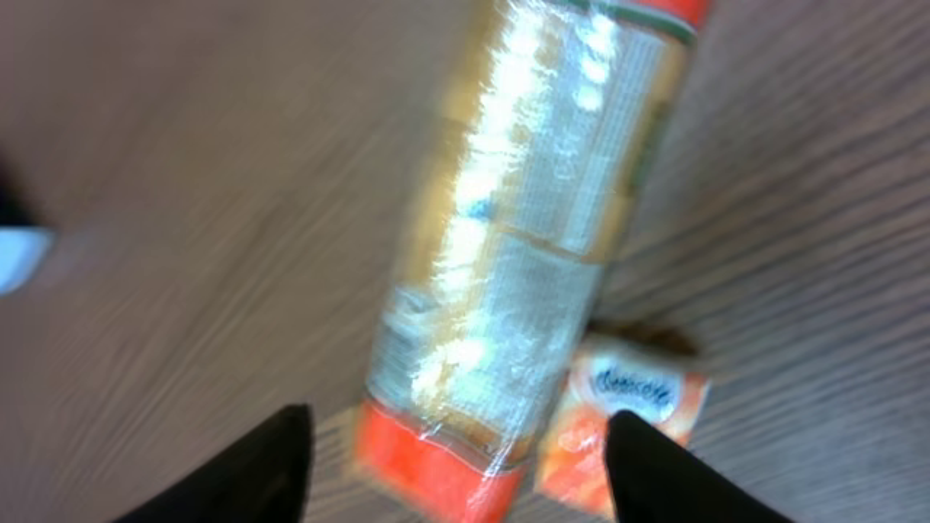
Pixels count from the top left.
(1) What's the fingertip-to-target distance if the target is the crinkly orange-and-white plastic packet (cm)?
Solution: Around 11.3 cm.
